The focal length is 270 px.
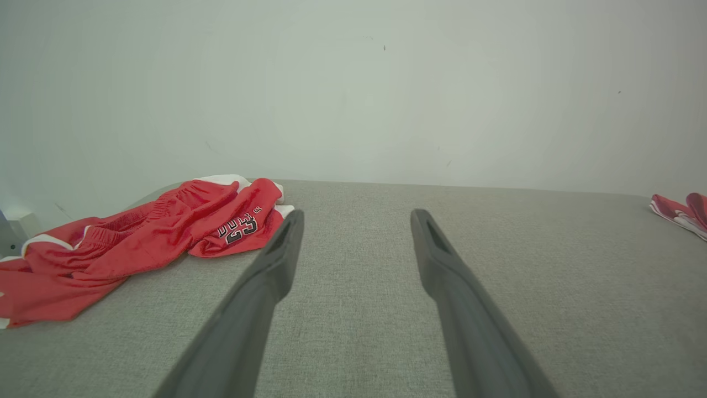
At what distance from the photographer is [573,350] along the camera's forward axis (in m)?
0.216

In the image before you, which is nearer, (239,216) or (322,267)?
(322,267)

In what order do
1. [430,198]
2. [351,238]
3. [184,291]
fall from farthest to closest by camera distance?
1. [430,198]
2. [351,238]
3. [184,291]

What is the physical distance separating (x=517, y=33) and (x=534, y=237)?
0.465m

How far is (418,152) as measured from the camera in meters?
0.647

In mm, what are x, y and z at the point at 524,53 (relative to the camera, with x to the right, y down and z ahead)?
(366, -340, 558)

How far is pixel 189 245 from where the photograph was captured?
0.291 meters

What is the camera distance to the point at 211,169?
659mm

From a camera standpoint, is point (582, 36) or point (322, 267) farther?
point (582, 36)

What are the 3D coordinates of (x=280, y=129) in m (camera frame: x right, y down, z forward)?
(-0.173, -0.192, 0.620)

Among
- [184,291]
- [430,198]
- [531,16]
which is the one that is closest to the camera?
[184,291]

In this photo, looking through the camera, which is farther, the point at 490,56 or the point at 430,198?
the point at 490,56

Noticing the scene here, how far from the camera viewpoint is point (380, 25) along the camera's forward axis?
1.755 ft

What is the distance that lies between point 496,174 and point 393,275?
53.7 centimetres

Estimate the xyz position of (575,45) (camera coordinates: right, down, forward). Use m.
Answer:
(0.478, -0.362, 0.551)

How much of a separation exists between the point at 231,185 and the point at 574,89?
0.756 meters

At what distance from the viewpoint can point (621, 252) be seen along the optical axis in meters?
0.332

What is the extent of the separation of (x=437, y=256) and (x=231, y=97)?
2.117 ft

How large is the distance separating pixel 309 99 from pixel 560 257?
0.541 metres

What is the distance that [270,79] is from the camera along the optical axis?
57.5 centimetres

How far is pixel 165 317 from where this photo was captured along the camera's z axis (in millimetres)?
230

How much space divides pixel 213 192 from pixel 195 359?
38.8 cm

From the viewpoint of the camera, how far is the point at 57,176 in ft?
2.174
